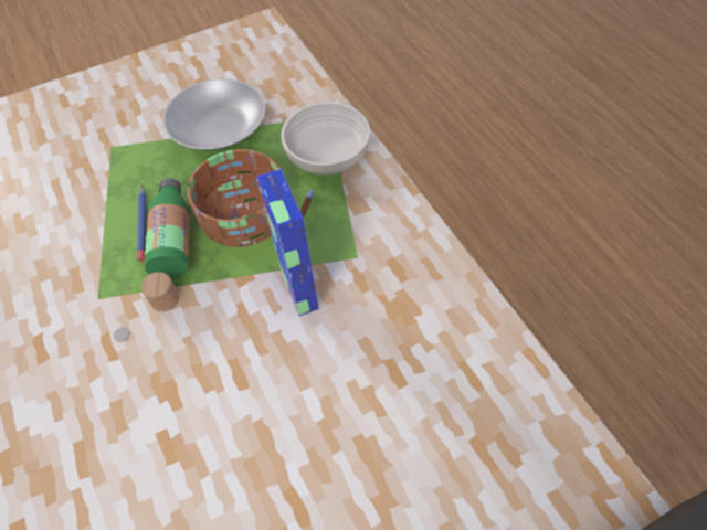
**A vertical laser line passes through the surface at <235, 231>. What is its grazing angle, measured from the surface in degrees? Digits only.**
1

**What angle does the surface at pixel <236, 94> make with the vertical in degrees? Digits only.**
49

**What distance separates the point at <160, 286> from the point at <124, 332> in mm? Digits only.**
77

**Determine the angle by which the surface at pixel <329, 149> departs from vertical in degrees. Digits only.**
90

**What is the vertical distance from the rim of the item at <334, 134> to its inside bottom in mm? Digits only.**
35

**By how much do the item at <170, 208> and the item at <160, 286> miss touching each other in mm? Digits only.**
12

